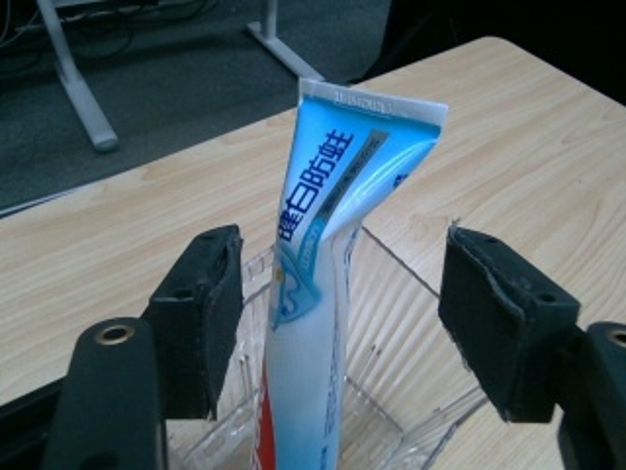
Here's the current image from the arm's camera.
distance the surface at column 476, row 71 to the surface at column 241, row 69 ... 1.230 m
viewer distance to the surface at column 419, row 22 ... 1.314 m
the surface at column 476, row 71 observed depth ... 0.474 m
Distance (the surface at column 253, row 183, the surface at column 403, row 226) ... 0.122 m
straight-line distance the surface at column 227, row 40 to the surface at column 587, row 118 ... 1.504 m
